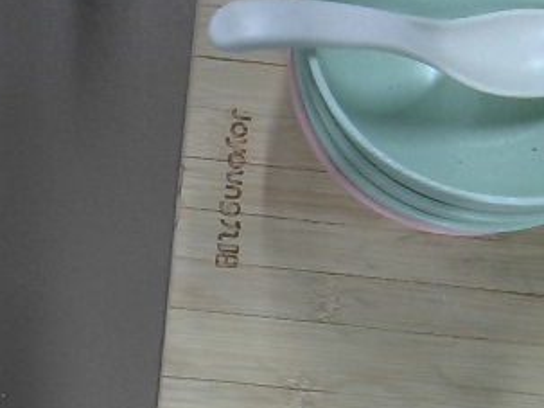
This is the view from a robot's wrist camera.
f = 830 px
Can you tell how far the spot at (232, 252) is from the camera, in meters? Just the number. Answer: 0.369
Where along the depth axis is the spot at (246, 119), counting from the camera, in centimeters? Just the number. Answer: 37.5
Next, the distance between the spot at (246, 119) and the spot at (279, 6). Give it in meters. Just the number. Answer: 0.104
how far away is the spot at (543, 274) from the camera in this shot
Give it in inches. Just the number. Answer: 15.4
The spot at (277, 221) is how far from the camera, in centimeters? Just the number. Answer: 37.3
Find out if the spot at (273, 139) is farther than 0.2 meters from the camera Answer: yes
